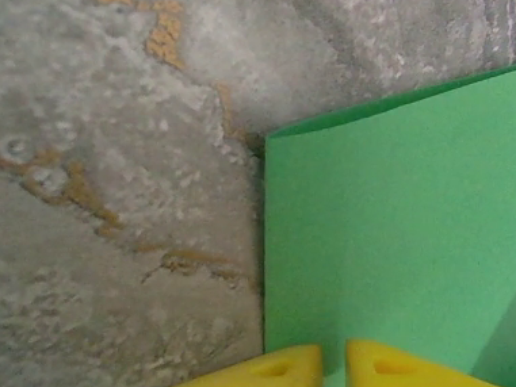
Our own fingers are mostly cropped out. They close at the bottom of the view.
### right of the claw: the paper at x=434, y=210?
yes

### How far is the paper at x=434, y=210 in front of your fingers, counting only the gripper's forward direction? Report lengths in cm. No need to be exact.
approximately 2 cm

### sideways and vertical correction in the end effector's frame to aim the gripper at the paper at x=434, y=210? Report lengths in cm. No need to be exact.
2 cm to the right and 2 cm up

